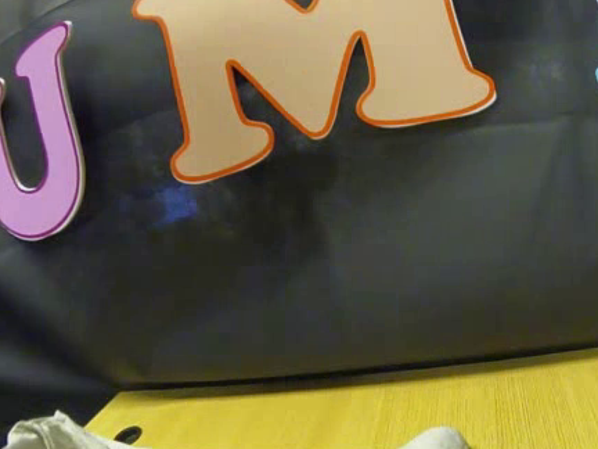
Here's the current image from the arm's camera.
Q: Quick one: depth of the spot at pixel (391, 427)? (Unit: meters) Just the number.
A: 0.452
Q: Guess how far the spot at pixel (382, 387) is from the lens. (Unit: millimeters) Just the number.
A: 537
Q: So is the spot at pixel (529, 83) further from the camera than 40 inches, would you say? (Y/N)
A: N
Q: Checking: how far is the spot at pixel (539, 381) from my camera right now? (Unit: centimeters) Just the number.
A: 43.1
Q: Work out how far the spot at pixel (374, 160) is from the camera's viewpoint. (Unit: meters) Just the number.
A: 0.477
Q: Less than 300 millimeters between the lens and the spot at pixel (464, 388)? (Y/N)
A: N
